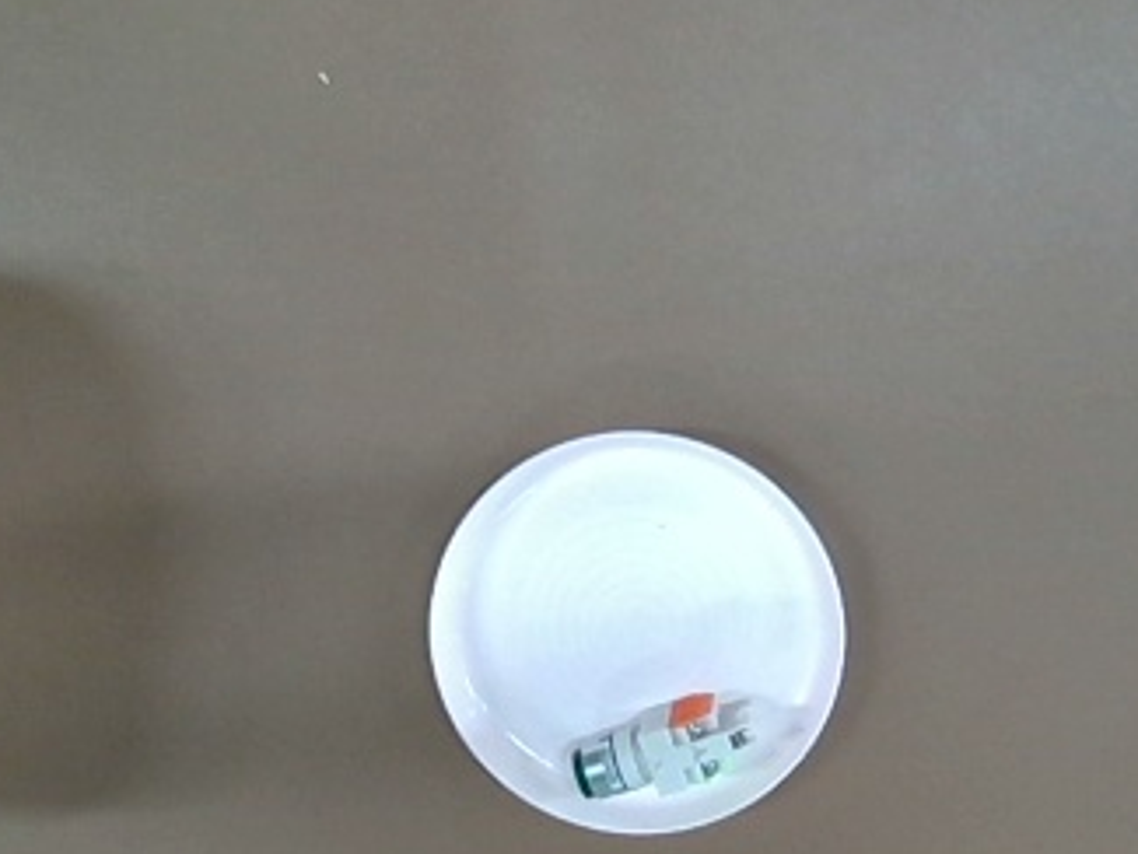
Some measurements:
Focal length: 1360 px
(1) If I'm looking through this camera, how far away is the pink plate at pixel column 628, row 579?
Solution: Roughly 612 millimetres.
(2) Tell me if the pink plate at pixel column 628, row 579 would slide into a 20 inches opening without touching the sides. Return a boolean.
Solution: True
